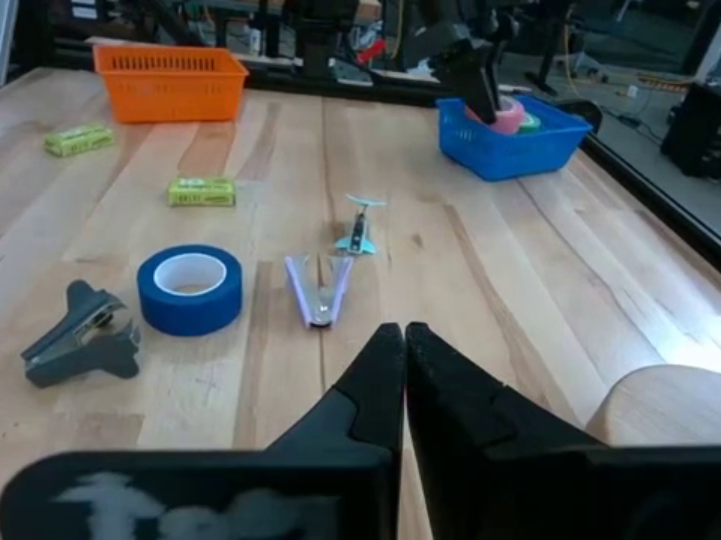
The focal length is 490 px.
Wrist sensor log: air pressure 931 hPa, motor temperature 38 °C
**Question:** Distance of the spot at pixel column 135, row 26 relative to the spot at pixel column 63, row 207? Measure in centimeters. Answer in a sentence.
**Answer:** I get 41.4 centimetres.

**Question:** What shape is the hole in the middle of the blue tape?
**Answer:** The hole is round.

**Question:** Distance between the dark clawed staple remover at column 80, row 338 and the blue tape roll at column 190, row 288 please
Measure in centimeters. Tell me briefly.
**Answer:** About 6.6 centimetres.

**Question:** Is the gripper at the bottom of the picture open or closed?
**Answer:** The gripper is closed, with its two fingertips touching.

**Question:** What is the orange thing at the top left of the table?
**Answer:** It is an orange plastic basket.

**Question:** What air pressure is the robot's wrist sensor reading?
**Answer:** 931 hPa

